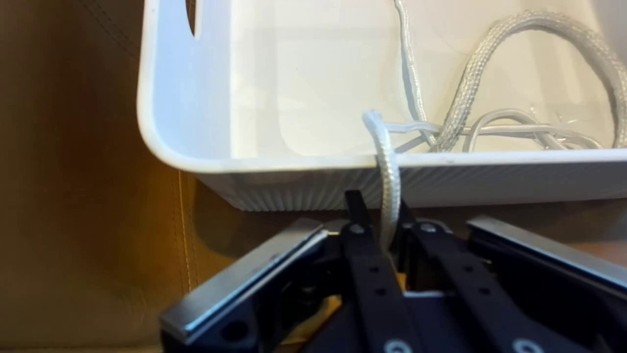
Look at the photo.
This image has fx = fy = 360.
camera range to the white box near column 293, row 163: 14.8 centimeters
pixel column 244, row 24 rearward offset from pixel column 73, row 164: 16.3 centimeters
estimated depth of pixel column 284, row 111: 30.7 centimeters
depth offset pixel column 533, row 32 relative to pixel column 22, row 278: 21.4 centimeters
